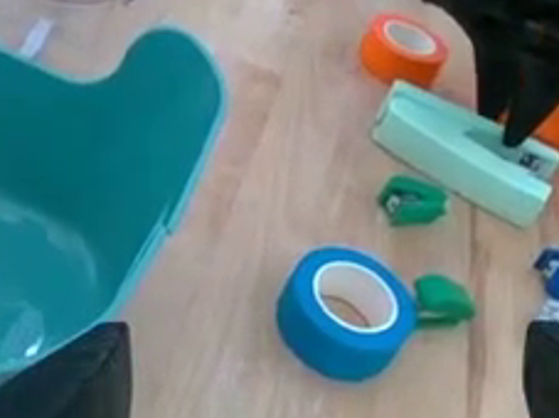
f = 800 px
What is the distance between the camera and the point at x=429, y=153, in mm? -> 501 millimeters
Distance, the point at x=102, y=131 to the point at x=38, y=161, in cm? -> 3.7 centimeters
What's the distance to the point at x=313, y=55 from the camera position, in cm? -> 56.5 centimeters
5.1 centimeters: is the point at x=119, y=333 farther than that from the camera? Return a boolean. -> true
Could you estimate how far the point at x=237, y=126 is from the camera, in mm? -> 474 millimeters
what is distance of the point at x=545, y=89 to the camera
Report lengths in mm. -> 473 millimeters
